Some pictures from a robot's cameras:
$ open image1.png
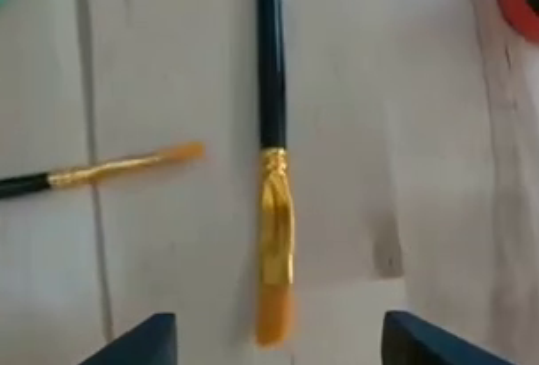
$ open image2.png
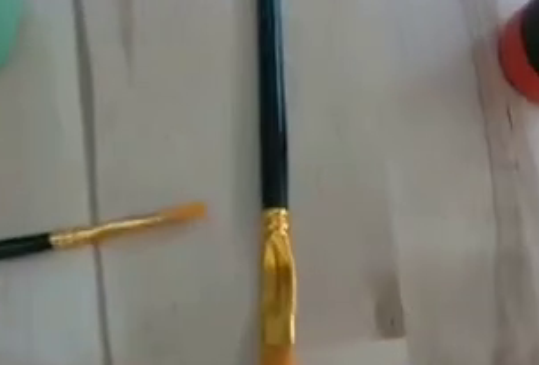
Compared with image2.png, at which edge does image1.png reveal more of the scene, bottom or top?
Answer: bottom
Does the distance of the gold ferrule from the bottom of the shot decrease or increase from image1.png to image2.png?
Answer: decrease
